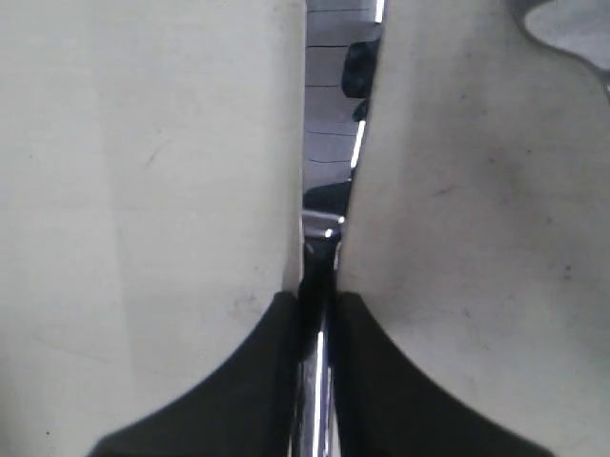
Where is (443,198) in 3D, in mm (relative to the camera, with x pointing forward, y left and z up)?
(108, -32, 3)

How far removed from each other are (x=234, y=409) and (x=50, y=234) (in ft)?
0.322

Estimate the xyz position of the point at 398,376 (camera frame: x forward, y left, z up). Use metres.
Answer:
(0.080, -0.016, -0.028)

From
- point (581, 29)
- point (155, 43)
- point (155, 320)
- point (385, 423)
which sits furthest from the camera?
point (155, 320)

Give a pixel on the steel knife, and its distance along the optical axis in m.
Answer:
(334,125), 0.109 m

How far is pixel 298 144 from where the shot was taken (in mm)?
112

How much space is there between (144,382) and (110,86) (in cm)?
9.0

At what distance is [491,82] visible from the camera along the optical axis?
9.8cm

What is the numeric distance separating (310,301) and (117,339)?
0.064 metres

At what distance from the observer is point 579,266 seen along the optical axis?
106 millimetres

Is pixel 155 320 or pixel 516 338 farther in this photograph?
pixel 155 320

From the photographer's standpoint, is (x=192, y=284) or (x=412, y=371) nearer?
(x=412, y=371)

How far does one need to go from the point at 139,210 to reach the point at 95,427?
0.271 ft

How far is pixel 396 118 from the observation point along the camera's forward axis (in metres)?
0.105

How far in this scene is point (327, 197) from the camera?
11.4 centimetres

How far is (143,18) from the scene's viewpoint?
0.367 feet

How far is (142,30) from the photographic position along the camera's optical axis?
0.113m

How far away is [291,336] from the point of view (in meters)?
0.101
